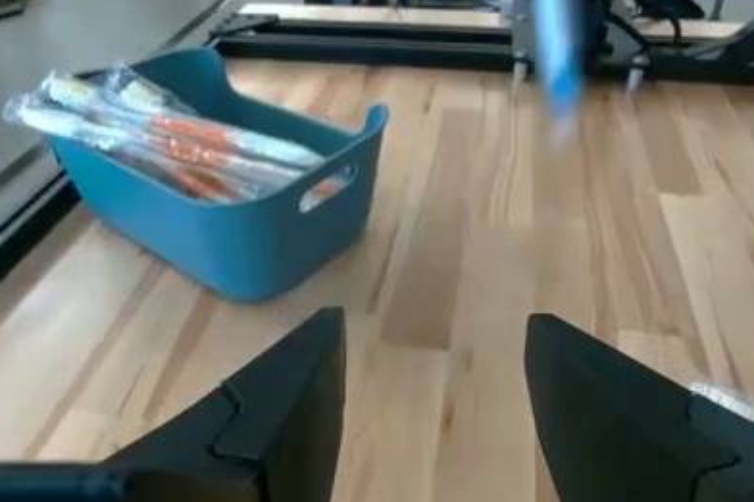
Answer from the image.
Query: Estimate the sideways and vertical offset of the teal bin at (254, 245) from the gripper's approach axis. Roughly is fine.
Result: The in-plane displacement from the gripper axis to the teal bin at (254, 245) amounts to 8 centimeters left and 6 centimeters down.
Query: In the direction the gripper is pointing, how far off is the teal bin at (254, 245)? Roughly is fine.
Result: To be level with the teal bin at (254, 245), the gripper must still advance 21 centimeters.
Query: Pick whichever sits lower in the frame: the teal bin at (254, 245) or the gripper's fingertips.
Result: In the frame, the gripper's fingertips appear lower than the teal bin at (254, 245).
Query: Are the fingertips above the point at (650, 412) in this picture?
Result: Yes.
